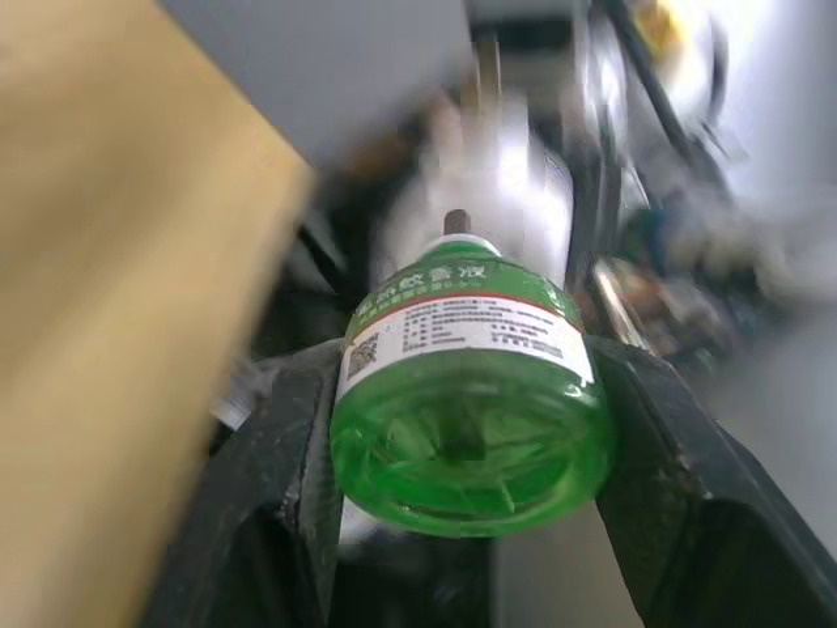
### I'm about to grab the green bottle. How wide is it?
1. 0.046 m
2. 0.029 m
1

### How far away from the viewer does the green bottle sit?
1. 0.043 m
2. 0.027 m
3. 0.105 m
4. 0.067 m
4

